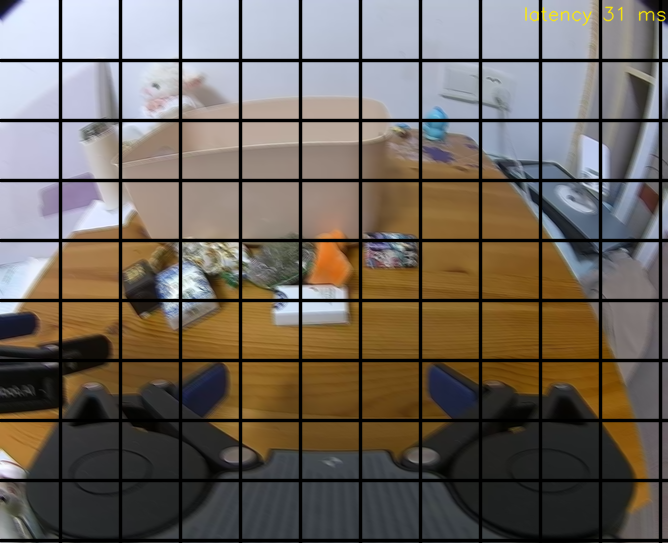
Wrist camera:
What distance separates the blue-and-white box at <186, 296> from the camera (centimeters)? I'd say 24.6cm.
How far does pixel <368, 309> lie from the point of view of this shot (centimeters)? The camera is 26.2cm from pixel <368, 309>.
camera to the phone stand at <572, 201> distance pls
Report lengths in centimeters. 48.2cm.
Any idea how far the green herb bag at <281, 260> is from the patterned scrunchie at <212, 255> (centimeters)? My estimate is 7.0cm.
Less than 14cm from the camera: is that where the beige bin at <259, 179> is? No
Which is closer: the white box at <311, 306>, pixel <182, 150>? The white box at <311, 306> is nearer.
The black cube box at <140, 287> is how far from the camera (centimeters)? 24.6cm or so.
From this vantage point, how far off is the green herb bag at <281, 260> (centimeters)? That's 26.9cm.
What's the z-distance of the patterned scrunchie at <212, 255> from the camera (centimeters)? Maybe 27.8cm.
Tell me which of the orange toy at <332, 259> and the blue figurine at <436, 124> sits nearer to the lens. The orange toy is in front.
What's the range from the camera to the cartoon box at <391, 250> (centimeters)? About 28.4cm from the camera.
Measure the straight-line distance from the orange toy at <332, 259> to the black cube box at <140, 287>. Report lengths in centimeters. The distance is about 17.8cm.
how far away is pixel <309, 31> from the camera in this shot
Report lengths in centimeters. Around 46.5cm.
